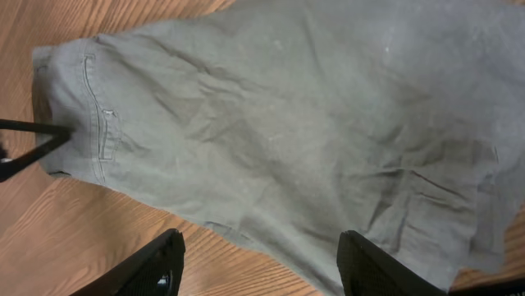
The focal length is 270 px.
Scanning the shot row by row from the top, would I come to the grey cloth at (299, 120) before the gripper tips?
yes

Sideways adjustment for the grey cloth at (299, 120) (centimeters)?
3.9cm to the right

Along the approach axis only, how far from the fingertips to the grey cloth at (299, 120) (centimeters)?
18.5cm

